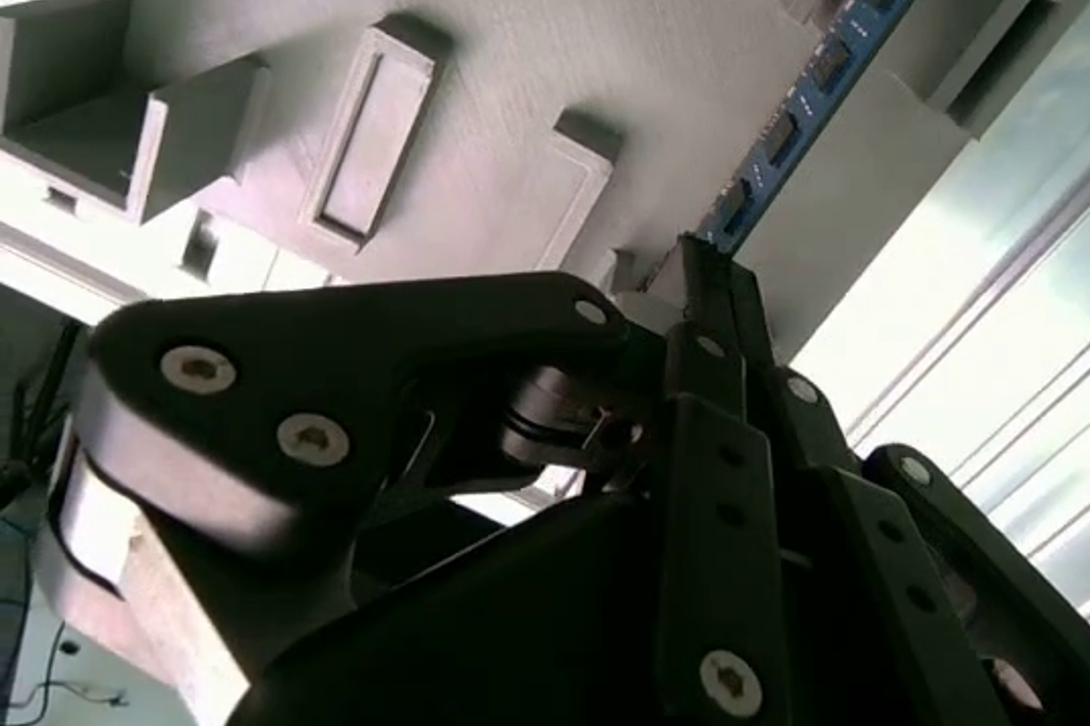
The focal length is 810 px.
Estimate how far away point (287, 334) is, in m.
0.084
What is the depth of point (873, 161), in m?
0.202
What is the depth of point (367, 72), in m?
0.185
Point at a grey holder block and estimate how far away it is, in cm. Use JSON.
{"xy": [395, 72], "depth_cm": 18.7}
